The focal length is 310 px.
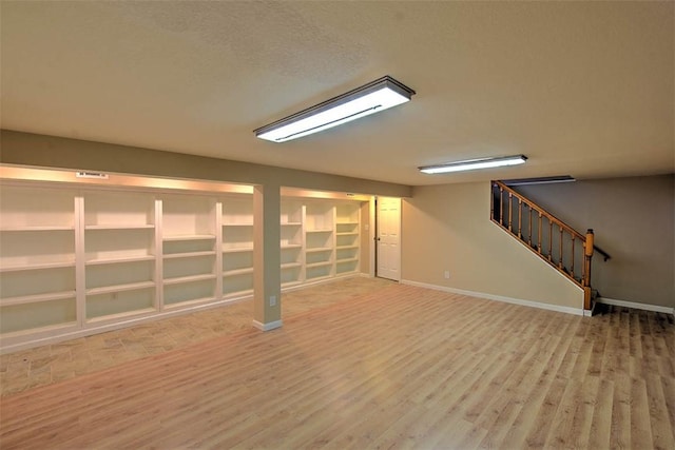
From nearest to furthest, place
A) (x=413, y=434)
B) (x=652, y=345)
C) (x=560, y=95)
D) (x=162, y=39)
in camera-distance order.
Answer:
(x=162, y=39)
(x=560, y=95)
(x=413, y=434)
(x=652, y=345)

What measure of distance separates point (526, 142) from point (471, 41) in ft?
6.50

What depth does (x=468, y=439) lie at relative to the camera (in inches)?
84.8

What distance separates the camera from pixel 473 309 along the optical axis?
516 centimetres

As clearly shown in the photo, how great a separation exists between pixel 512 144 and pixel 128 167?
364cm

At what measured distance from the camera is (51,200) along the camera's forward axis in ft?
12.9

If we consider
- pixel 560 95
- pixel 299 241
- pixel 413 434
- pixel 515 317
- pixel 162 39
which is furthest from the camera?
pixel 299 241

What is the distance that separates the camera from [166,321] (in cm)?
453

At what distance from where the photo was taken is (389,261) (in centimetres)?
747

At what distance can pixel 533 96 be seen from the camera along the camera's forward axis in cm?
172

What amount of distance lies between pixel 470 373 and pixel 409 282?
3.89m

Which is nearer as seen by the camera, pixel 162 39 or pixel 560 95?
pixel 162 39

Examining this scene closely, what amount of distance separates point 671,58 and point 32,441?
422 cm

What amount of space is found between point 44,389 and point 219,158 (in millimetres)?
2708

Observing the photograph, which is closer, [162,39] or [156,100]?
[162,39]

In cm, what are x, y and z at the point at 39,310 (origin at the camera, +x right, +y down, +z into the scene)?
(-373, 107, 388)

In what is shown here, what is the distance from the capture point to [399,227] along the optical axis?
23.3 feet

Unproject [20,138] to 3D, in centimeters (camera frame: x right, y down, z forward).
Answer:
(-250, -68, 245)

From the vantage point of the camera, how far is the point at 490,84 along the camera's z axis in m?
1.58

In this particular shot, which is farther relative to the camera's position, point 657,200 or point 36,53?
point 657,200

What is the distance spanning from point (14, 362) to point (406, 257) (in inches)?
247

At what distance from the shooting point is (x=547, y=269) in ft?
16.9

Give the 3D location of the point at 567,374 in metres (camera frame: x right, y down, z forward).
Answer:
(2.26, 1.47, 3.04)
